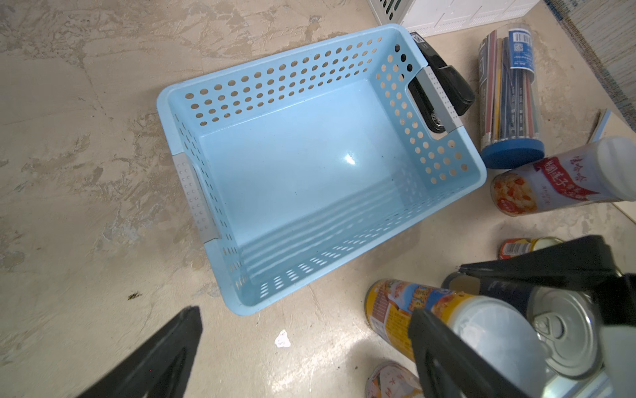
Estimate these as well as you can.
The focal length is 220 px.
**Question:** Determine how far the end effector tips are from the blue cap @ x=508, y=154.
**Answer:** approx 36.6 centimeters

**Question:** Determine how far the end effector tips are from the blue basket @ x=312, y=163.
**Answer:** approx 22.5 centimeters

